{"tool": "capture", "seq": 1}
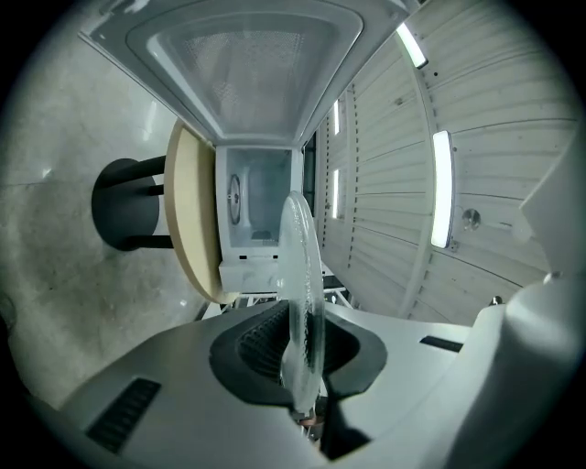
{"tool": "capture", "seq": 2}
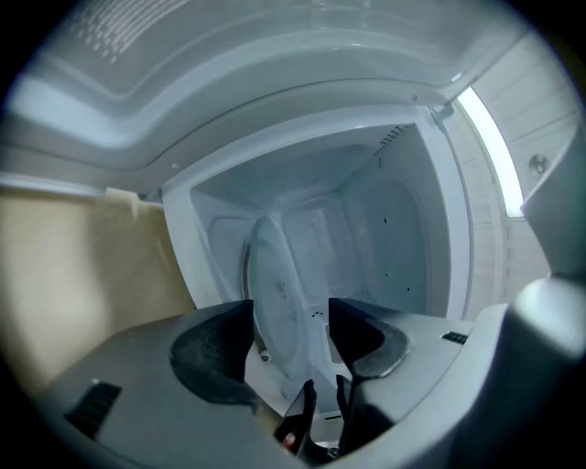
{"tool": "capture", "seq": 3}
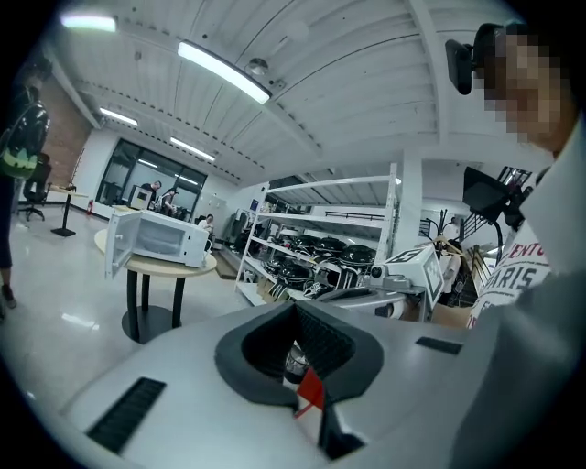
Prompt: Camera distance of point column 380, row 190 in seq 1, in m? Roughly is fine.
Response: around 2.4 m

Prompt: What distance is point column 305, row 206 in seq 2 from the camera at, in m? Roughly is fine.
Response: around 0.3 m

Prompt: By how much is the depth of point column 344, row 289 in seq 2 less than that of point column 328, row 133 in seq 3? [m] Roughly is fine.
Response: 1.7 m

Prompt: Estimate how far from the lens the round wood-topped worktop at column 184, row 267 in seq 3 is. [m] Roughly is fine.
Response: around 0.8 m

